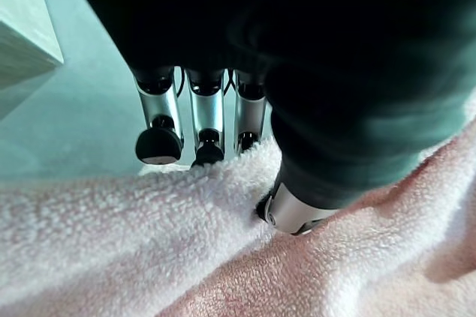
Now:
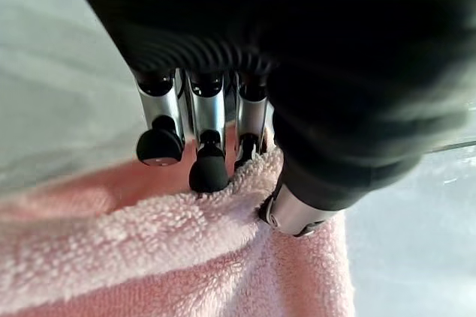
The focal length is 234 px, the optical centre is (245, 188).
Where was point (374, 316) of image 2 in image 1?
out of view
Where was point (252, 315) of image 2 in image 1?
out of view
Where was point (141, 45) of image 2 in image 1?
on the gripper
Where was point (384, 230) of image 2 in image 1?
out of view
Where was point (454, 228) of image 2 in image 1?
out of view
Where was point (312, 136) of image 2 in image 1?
on the gripper
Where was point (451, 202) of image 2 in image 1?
out of view
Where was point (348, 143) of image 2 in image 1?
on the gripper
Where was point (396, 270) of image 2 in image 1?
out of view
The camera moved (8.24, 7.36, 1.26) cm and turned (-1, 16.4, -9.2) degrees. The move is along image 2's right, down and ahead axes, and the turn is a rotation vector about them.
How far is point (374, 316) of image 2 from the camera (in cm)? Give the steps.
Match in image 1: out of view, so can't triangulate
Depth by eye ≈ 29.8 cm
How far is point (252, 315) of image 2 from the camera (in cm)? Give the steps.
Match in image 1: out of view, so can't triangulate
Depth by eye ≈ 15.1 cm
